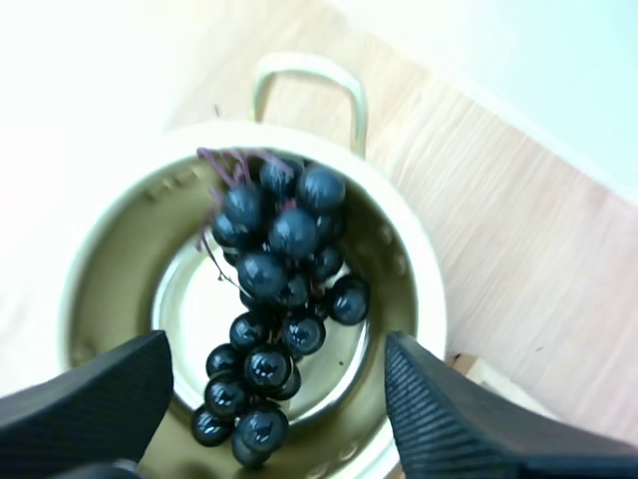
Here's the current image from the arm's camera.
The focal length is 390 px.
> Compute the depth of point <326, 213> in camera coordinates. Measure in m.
0.168 m
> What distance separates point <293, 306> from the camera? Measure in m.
0.176 m
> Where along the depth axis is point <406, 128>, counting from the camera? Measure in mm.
256 mm
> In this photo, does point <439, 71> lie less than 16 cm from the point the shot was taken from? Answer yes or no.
No
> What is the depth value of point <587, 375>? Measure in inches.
8.7 in
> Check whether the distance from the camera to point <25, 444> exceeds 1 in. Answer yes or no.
Yes
